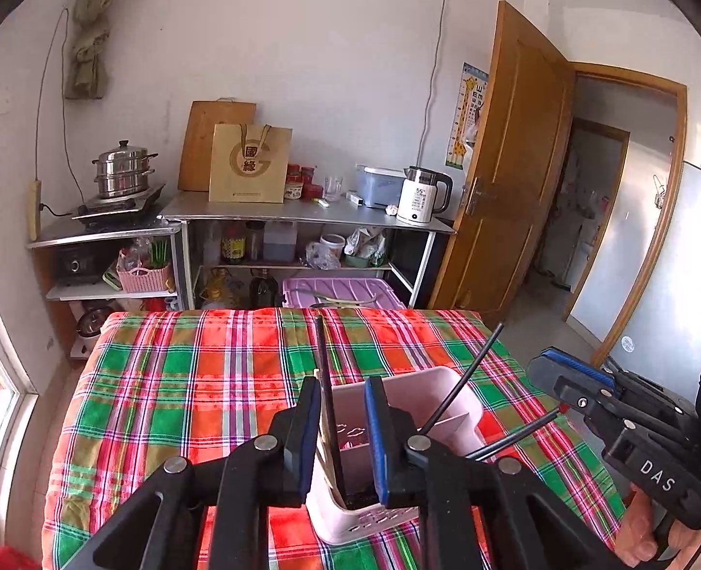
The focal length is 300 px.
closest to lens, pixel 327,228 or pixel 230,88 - pixel 230,88
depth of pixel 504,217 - 138.3 centimetres
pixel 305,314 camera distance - 54.4 centimetres
